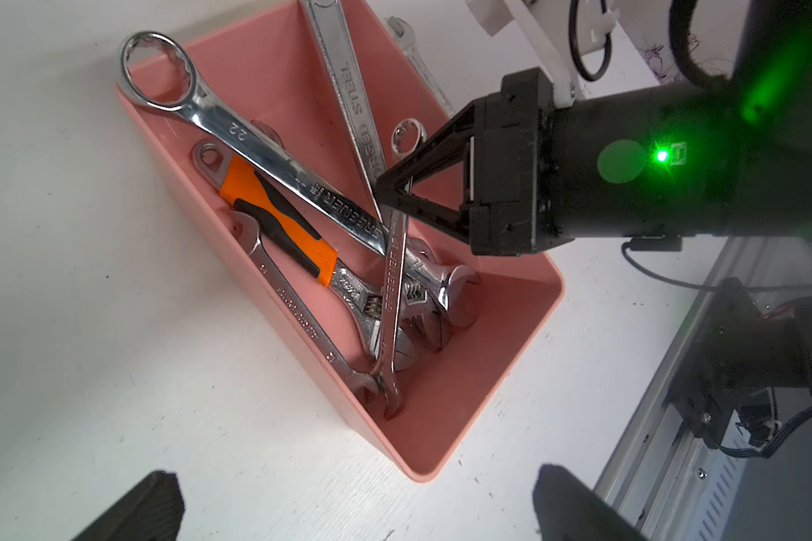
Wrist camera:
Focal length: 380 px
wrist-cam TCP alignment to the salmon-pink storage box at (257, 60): Left 6.6 centimeters / up 9.4 centimeters
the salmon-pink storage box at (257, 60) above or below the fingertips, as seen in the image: Above
